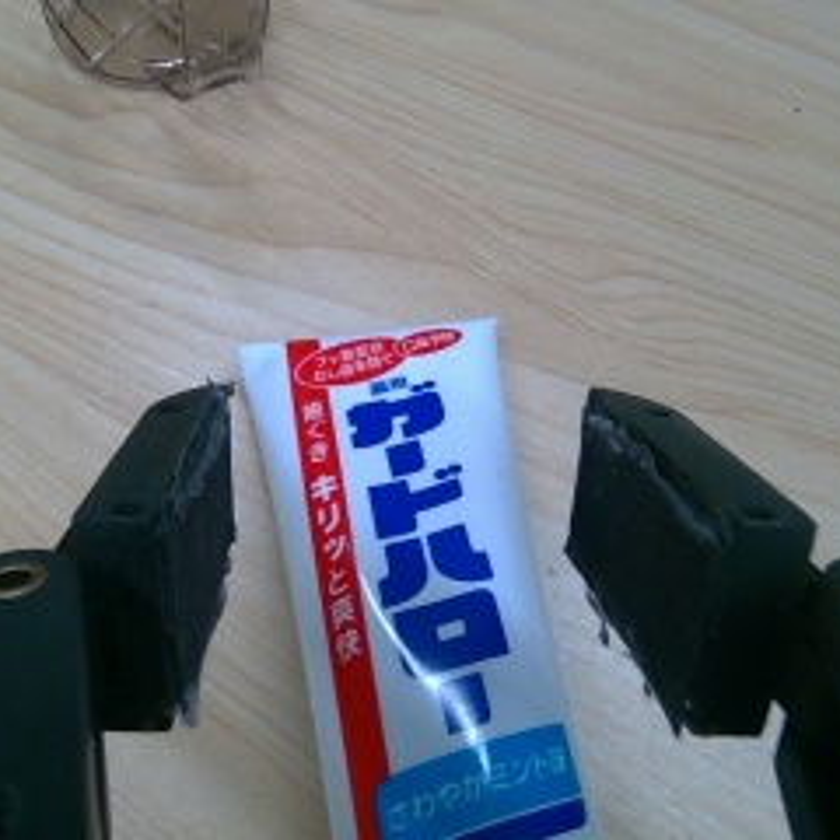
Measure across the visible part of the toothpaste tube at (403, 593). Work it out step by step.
Real span ≈ 4.1 cm
Endpoints: (298, 614), (531, 568)
Apparent span = √((531 − 298)² + (614 − 568)²) = 237 px
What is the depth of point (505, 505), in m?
0.139
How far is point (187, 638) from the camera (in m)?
0.080
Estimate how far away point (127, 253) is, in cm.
20.2
